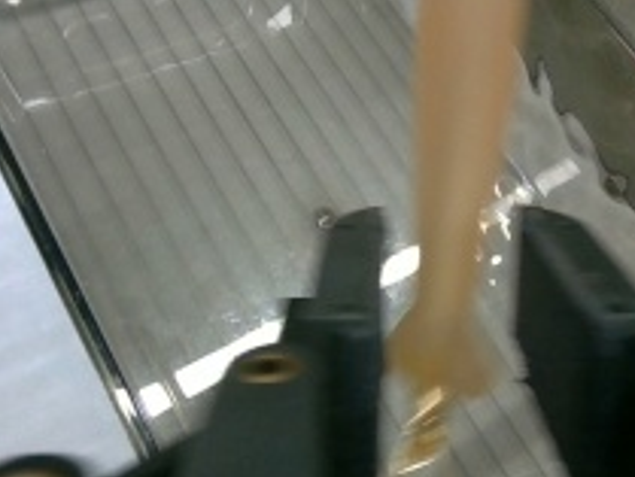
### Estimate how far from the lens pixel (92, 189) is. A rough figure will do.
21 cm

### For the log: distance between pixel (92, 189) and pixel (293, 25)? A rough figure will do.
10 cm

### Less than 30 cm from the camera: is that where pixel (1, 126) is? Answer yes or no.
Yes

